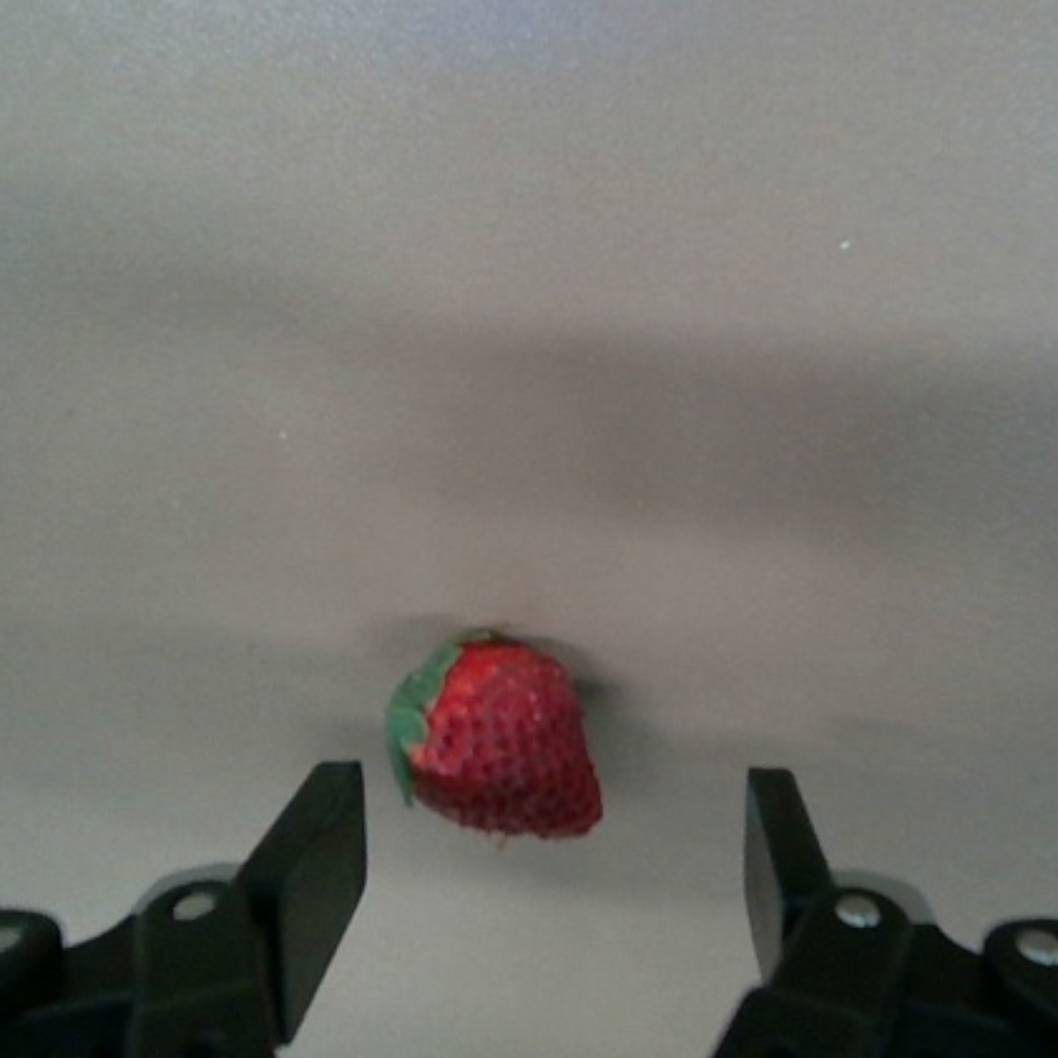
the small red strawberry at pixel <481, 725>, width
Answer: 1.3 inches
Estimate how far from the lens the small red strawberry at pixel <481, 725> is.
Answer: 6.2 inches
